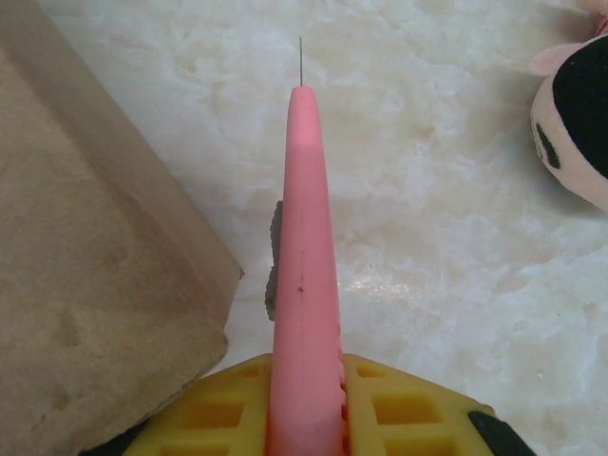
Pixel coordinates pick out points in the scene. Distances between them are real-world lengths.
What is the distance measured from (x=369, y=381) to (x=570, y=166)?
7.83 inches

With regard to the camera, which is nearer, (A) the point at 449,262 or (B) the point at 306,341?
(B) the point at 306,341

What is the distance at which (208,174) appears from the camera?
0.220 metres

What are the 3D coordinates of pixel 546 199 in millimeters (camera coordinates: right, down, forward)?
(167, -22, 256)

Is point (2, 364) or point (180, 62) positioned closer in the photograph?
point (2, 364)

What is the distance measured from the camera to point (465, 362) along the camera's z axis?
241 mm

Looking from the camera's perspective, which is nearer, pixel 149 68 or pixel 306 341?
pixel 306 341

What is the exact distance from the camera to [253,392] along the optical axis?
7.2 centimetres

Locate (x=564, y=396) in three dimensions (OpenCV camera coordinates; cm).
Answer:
(17.7, 11.2, 25.1)

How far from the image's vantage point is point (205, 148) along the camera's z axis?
0.221m

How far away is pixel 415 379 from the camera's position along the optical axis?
0.078 metres

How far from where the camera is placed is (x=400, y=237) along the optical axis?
23.8cm

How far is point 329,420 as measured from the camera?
0.065 m

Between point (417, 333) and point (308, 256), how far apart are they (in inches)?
6.96

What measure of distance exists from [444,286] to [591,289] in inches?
4.40

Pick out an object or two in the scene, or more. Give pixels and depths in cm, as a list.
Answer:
- pink cutter [304,237]: 8.8 cm

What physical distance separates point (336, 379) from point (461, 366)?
0.667 feet

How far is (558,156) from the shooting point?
209 mm
